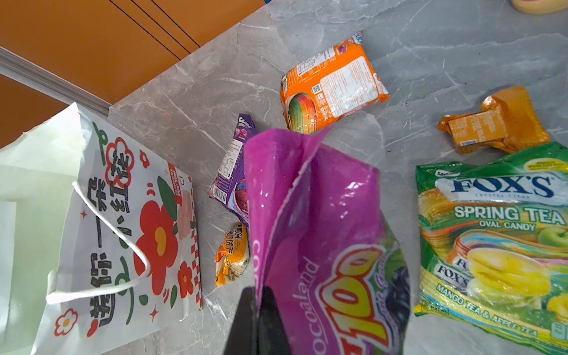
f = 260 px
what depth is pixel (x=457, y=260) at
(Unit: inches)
Around 10.6 in.
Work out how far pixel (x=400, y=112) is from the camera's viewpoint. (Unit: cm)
Roughly 35.4 cm.
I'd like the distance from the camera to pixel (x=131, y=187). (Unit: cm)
Somewhere near 27.1 cm.
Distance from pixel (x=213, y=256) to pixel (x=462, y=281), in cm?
Straight line: 32.7 cm.
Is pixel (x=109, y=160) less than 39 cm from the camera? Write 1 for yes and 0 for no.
1
